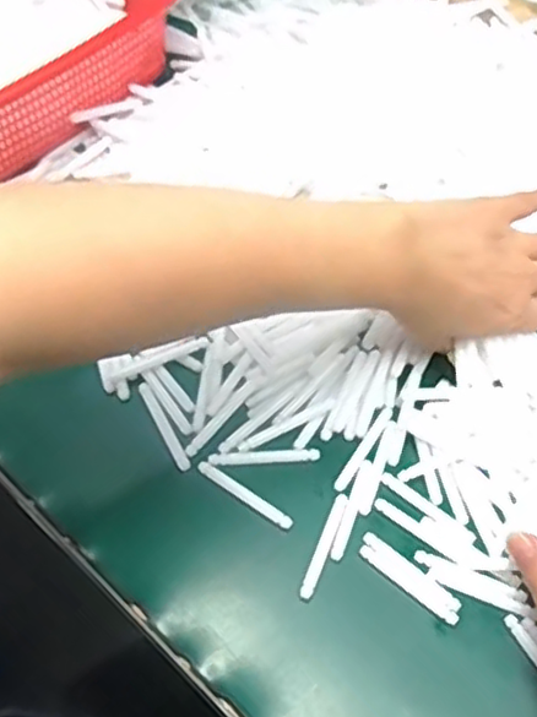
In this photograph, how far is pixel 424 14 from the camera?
635mm

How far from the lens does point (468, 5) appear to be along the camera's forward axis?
0.632m

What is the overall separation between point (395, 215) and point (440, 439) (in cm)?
12.8

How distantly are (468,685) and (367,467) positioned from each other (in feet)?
0.406

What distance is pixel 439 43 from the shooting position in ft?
2.021

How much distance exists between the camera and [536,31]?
2.021 feet

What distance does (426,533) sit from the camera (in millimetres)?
397

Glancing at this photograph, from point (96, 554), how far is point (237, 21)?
0.433 meters

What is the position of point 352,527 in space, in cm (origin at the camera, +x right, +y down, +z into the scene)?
(4.5, 8.9, 40.0)

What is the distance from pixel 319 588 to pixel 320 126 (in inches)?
13.04

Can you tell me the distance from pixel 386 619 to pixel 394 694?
0.035 m

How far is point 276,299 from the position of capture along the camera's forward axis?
0.347m

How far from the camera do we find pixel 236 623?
373 millimetres

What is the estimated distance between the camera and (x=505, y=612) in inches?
14.65

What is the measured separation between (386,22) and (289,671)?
49.5 cm

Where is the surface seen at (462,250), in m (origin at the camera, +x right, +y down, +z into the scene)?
(0.100, -0.053, 0.398)

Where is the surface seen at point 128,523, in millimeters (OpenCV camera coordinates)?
(-69, 85, 403)

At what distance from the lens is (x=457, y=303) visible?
40.1cm
